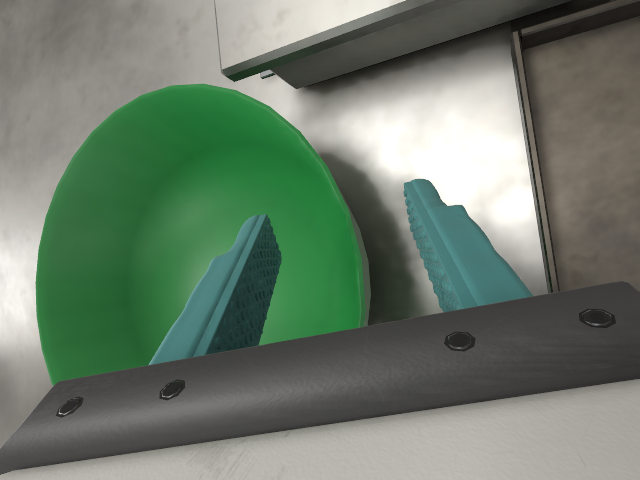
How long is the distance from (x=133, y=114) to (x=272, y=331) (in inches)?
6.46

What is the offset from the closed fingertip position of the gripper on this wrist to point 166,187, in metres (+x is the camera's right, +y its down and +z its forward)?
(-0.119, -0.030, 0.108)

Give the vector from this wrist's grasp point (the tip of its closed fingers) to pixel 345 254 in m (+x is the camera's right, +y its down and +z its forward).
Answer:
(0.006, 0.017, 0.061)

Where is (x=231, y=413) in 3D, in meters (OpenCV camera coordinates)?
(-0.014, 0.027, 0.065)

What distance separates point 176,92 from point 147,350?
183 millimetres

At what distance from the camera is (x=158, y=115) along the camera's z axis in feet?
0.786

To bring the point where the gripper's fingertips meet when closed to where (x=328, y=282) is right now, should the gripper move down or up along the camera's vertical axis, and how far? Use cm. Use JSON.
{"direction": "down", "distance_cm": 3.6}

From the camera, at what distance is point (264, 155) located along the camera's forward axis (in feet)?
0.862

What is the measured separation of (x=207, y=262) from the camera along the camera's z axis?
0.315 m

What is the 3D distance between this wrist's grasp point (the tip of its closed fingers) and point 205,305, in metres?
0.082

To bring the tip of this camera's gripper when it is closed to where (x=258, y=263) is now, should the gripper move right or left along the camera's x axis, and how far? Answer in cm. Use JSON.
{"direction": "left", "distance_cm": 3.2}

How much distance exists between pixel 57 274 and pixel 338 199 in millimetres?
206

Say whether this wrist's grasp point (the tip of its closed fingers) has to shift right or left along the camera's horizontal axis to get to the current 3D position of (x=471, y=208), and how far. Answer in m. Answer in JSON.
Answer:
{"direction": "right", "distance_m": 0.079}

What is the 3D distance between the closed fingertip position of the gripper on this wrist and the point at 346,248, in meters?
0.060

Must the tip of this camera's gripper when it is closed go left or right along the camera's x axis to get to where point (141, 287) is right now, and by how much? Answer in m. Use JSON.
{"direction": "left", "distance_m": 0.142}

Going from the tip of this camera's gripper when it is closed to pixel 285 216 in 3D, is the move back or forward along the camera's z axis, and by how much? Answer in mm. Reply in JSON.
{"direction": "forward", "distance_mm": 102}

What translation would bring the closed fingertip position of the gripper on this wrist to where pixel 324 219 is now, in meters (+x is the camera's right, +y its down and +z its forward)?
(-0.006, -0.005, 0.073)

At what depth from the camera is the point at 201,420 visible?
6.5 cm

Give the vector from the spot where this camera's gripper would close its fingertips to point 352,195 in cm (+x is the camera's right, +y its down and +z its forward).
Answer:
(1.2, -2.1, 8.5)

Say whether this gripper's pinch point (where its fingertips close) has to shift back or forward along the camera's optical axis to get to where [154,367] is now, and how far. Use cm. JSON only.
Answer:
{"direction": "back", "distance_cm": 10.5}
